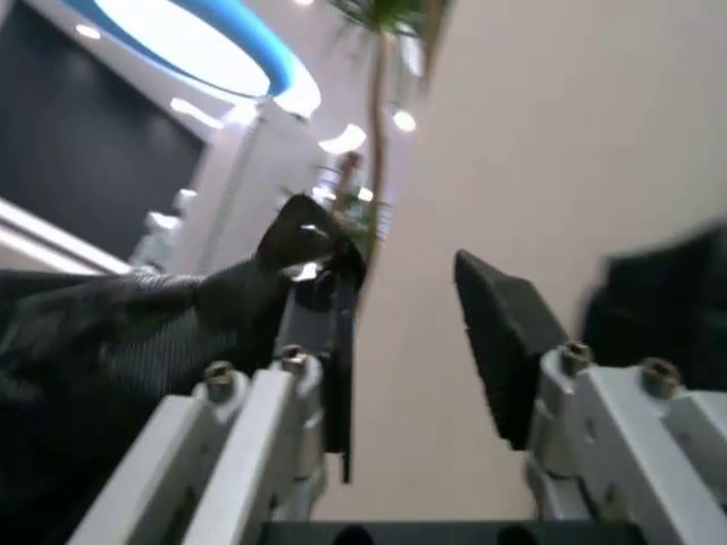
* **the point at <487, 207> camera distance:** 63.1 cm.
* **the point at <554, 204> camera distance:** 54.1 cm.
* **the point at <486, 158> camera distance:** 66.7 cm.
